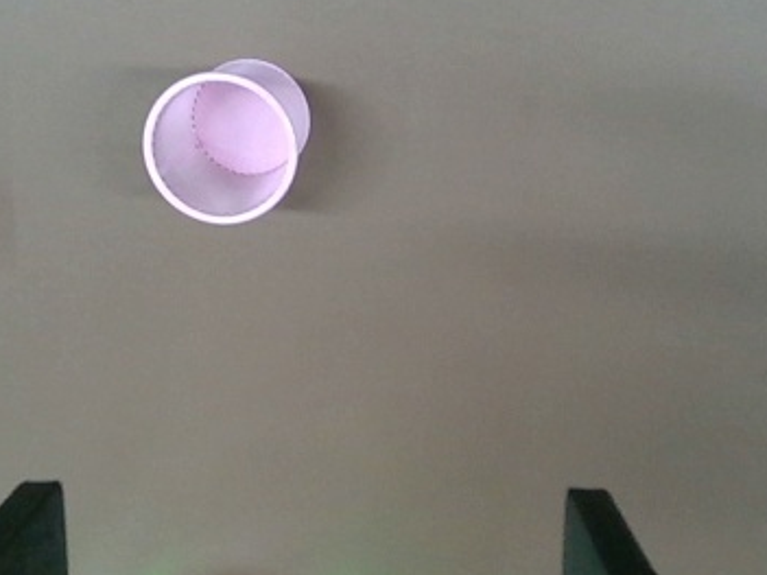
lateral delta fingertips to the light pink cup
8.6 cm to the left
Seen from my wrist camera, is the light pink cup above or below my line, and how far?
8.8 cm up
Along the approach axis only, how far from the fingertips to the light pink cup?
42.4 cm
